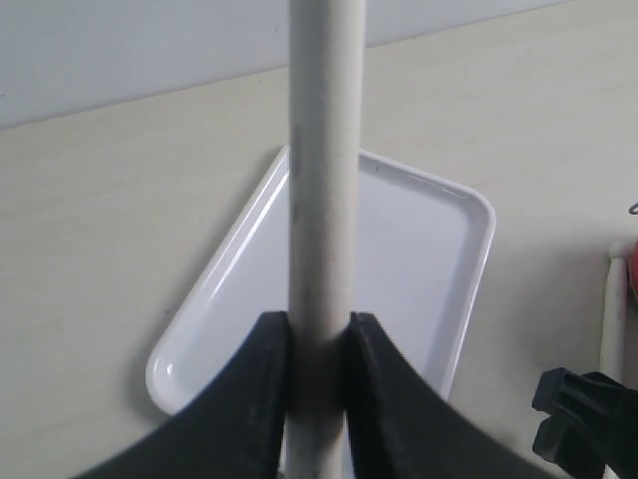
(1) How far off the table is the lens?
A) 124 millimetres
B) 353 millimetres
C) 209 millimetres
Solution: B
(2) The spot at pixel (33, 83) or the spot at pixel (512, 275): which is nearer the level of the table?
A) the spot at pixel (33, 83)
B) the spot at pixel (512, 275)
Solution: B
